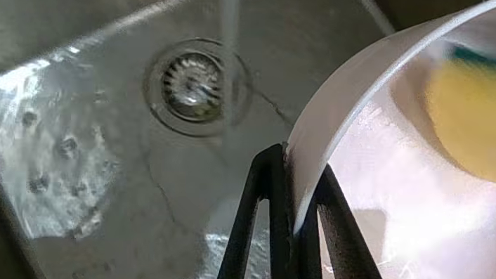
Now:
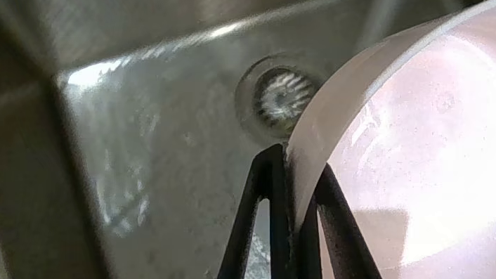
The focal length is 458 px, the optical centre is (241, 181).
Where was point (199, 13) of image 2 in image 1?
[93, 8]
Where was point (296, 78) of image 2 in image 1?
[201, 61]
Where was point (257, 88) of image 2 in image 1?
[165, 75]
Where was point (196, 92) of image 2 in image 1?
[104, 89]
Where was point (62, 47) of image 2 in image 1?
out of view
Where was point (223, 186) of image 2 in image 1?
[145, 179]
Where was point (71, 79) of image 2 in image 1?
out of view
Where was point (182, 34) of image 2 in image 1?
[81, 32]
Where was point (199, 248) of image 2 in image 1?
[129, 243]
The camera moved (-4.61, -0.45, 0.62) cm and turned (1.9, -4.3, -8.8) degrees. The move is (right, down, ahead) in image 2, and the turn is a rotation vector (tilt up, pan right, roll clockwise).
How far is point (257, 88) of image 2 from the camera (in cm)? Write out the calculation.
In image 1: (165, 75)
Lens distortion: small
Corrected for the turn = (165, 75) rotated by (-1.9, 4.3, 8.8) degrees = (216, 84)
Parallax in x = 216 - 257 = -41 px
Pixels from centre = 216 - 241 = -25 px
Depth = (focal length * move right - pixels from centre * move ahead) / parallax = (458 * (-4.61) - (-25) * 0.62) / (-41) = (-2111.38 - (-15.5)) / (-41) = -2095.88 / (-41) = 51.1 cm
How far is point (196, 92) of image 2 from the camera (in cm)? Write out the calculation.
In image 1: (104, 89)
Lens distortion: small
Corrected for the turn = (104, 89) rotated by (-1.9, 4.3, 8.8) degrees = (155, 89)
Parallax in x = 155 - 196 = -41 px
Pixels from centre = 155 - 241 = -86 px
Depth = (focal length * move right - pixels from centre * move ahead) / parallax = (458 * (-4.61) - (-86) * 0.62) / (-41) = (-2111.38 - (-53.32)) / (-41) = -2058.06 / (-41) = 50.2 cm
